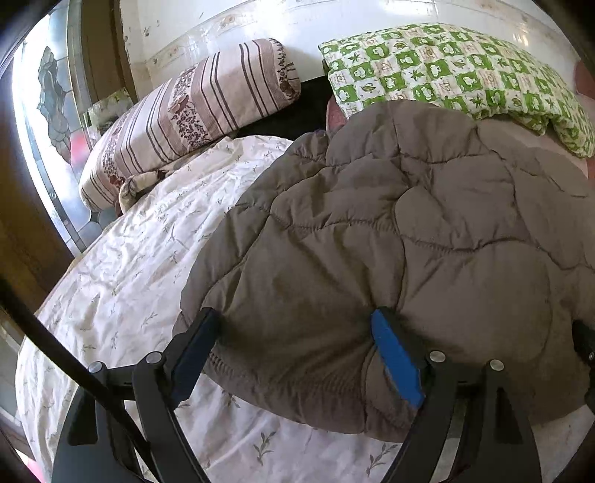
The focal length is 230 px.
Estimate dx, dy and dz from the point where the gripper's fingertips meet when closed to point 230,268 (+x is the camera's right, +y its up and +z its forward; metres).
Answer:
(-0.040, 0.022, 0.007)

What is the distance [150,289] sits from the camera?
0.767 feet

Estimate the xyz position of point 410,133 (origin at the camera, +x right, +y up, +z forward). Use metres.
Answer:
(0.103, 0.102, 0.168)

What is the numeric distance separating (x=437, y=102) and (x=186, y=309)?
44.3 cm

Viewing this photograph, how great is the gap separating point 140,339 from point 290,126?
1.719ft

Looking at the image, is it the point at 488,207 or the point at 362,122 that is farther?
the point at 362,122

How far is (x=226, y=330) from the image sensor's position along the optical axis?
4.36 inches

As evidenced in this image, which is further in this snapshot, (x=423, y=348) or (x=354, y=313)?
(x=354, y=313)

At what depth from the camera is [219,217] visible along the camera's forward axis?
340mm

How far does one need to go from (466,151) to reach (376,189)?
0.10m

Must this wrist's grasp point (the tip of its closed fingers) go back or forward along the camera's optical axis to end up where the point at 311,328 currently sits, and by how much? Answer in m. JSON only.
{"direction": "back", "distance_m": 0.028}

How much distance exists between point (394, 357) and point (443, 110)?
23.2 cm

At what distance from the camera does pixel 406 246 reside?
11.8 cm

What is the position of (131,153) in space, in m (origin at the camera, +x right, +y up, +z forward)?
(-0.429, 0.246, 0.448)

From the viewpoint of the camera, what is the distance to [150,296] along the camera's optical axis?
0.23 meters

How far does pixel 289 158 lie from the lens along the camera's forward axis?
0.23 metres

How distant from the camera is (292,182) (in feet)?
0.63

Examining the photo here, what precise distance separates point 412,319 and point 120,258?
0.42 meters

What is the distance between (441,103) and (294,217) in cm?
35.1

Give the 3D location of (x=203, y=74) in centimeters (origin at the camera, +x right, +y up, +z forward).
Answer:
(-22.4, 42.1, 40.6)

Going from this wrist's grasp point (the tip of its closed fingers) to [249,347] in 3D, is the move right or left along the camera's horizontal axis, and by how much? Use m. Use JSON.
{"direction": "left", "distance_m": 0.023}

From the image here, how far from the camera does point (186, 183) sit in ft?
1.51

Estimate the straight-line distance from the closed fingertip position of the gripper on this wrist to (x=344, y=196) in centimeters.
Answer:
8.2

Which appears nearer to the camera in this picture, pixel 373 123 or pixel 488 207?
pixel 488 207

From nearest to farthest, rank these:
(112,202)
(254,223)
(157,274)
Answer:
(254,223) < (157,274) < (112,202)

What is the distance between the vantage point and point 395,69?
11.26 inches

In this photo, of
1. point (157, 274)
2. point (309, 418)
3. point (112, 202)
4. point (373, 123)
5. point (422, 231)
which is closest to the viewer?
point (309, 418)
